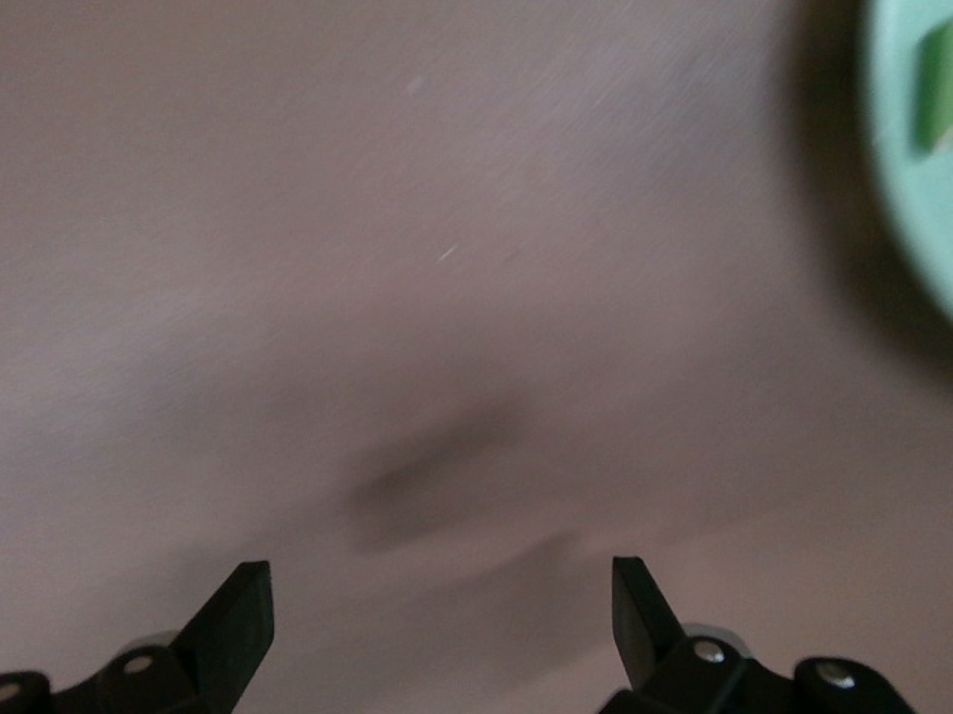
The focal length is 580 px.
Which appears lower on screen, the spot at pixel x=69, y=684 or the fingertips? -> the spot at pixel x=69, y=684
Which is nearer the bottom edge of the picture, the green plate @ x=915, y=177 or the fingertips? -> the fingertips
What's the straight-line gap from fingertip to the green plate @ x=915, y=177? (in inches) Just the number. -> 6.4
